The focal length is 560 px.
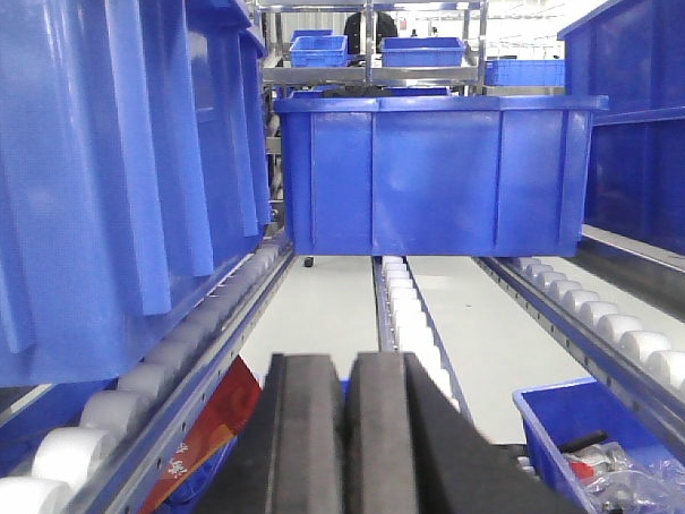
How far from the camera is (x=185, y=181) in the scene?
31.4 cm

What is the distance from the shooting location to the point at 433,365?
0.407 m

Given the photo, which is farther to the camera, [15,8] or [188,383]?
[188,383]

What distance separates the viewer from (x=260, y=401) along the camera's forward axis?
0.096 meters

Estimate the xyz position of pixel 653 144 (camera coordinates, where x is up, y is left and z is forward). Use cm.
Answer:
(13.2, -36.4, 65.7)

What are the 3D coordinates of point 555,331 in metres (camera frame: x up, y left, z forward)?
(-0.060, -0.173, 0.460)

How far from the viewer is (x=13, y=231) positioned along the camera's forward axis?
0.221 meters

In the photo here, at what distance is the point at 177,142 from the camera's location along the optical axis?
0.307 meters

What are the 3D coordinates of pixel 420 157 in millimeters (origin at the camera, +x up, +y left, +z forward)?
(107, -84, 600)

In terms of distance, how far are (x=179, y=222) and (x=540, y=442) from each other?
860 mm

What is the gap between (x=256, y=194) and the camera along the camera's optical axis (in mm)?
633

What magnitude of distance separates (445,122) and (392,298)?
0.197 meters

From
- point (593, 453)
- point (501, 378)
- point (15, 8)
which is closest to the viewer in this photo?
point (15, 8)

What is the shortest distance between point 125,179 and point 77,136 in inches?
1.09

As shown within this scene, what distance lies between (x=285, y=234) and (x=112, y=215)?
1.329ft

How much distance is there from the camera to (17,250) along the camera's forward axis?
0.732ft

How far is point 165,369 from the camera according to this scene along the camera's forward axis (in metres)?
0.331

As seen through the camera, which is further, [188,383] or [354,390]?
[188,383]

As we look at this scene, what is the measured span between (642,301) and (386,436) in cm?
54.0

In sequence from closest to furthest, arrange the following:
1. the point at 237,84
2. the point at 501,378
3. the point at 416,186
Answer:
the point at 237,84 → the point at 416,186 → the point at 501,378

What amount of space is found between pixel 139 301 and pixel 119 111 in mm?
83

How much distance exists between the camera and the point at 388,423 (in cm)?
8.9

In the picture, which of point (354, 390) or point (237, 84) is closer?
point (354, 390)
